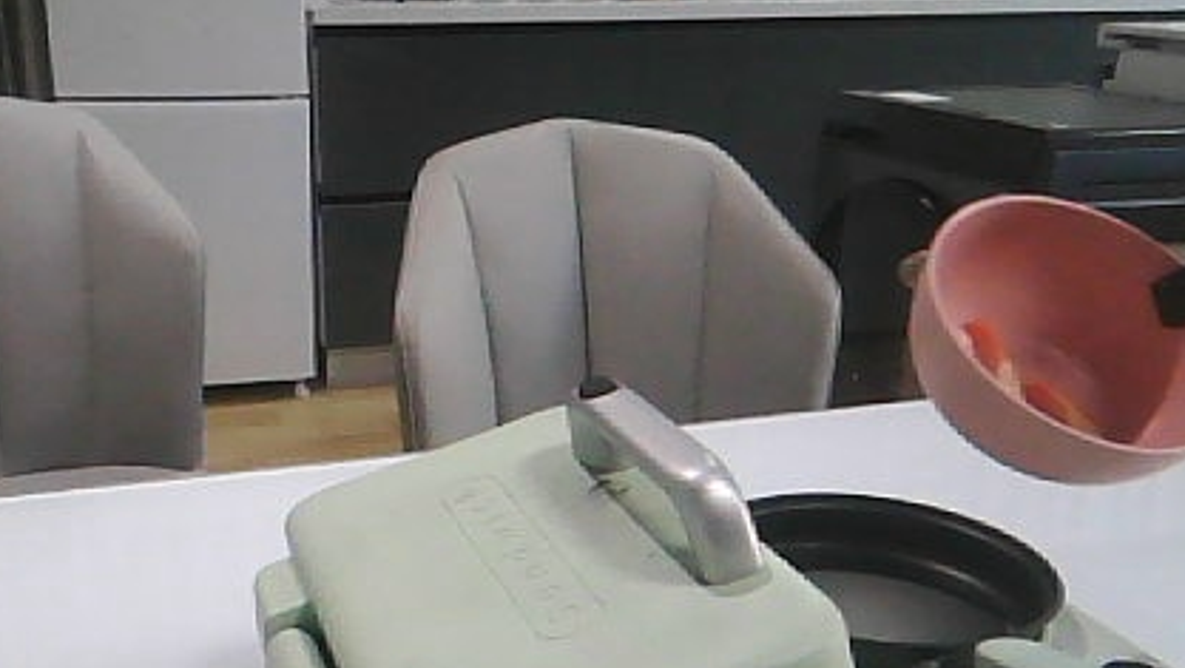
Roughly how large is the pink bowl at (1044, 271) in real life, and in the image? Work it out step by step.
True span ≈ 12.9 cm
Opposite edges: (950, 217), (1174, 463)
Span in the image = sqrt((1174 - 950)^2 + (463 - 217)^2) = 333 px
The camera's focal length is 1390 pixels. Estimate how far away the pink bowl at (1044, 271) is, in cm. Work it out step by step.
Distance = focal length * true span / span in the image = 1390 * 12.9 / 333 = 53.8 cm
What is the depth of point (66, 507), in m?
0.911
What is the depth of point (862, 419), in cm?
107.7
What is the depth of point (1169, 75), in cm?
247.8
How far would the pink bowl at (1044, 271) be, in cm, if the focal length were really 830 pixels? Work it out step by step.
Distance = focal length * true span / span in the image = 830 * 12.9 / 333 = 32.2 cm
